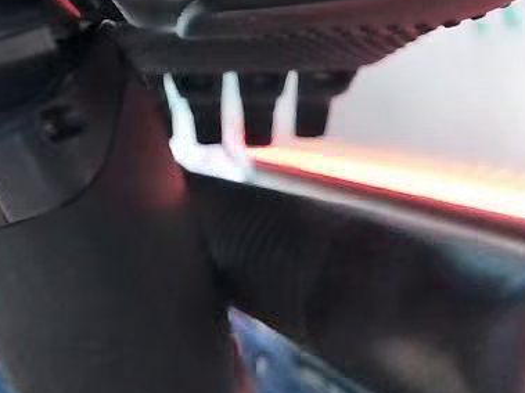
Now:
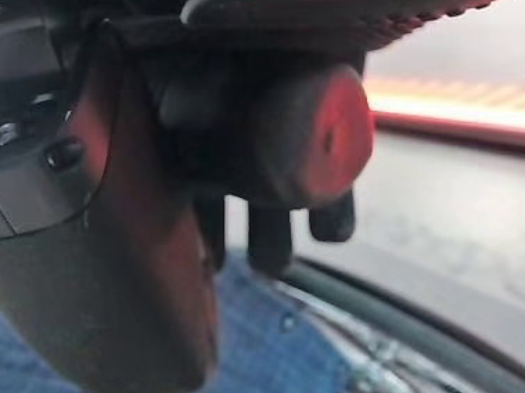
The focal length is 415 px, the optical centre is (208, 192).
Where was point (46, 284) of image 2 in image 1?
on the gripper
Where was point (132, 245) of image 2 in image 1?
on the gripper
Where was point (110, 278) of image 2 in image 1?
on the gripper
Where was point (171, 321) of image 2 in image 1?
on the gripper
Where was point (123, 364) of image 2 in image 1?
on the gripper
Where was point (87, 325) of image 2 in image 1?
on the gripper
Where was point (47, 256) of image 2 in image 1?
on the gripper
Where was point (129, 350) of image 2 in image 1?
on the gripper
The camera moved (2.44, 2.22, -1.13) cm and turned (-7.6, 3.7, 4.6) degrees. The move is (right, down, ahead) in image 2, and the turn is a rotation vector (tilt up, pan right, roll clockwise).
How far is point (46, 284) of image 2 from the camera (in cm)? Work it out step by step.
Same point in image 1: it moves with the camera, so can't triangulate
Depth by eye ~ 6.4 cm
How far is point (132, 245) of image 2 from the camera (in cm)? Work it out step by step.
Same point in image 1: it moves with the camera, so can't triangulate
Depth by eye ~ 6.5 cm
